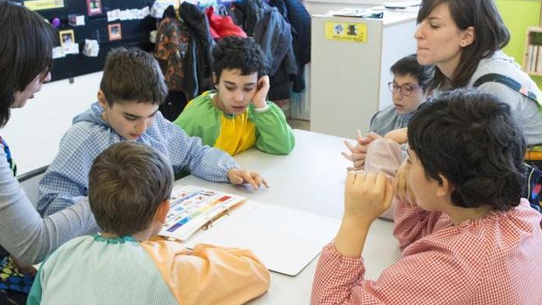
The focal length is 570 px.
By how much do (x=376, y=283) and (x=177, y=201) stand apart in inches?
31.2

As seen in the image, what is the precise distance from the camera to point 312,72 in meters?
3.52

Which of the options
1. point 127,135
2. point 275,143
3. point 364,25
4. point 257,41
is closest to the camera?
point 127,135

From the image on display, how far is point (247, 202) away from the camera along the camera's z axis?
1.67 metres

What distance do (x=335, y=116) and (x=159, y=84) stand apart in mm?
1937

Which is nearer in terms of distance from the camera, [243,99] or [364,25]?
[243,99]

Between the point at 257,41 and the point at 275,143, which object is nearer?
the point at 275,143

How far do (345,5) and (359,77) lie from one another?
1.44 meters

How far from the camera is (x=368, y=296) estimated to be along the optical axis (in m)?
1.01

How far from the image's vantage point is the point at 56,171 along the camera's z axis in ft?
5.18

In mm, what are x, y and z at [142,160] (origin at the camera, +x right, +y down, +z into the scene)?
(-268, 17, 1184)

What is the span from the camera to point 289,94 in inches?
178

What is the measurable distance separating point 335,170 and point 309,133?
1.52 ft

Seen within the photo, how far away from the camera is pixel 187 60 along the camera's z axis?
367 cm

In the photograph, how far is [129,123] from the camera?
1.69 m

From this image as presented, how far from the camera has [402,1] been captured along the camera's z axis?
13.8 ft

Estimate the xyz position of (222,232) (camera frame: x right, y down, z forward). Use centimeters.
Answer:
(-13, 21, 148)

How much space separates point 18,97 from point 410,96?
1.46 m

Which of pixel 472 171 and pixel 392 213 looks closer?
pixel 472 171

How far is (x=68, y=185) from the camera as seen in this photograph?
160 cm

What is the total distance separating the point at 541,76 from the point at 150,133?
2860 mm

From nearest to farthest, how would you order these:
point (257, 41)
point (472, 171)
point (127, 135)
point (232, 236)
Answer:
point (472, 171) → point (232, 236) → point (127, 135) → point (257, 41)

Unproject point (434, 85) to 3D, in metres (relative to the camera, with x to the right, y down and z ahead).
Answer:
(0.60, -0.24, 2.09)
